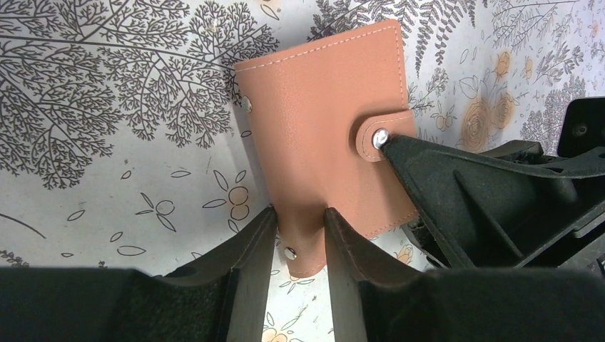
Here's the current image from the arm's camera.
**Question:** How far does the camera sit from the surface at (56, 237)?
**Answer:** Around 107 mm.

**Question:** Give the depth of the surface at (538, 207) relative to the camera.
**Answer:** Around 150 mm.

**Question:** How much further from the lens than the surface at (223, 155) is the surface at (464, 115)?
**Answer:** Around 93 mm.

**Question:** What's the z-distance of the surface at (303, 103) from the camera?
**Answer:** Around 126 mm.

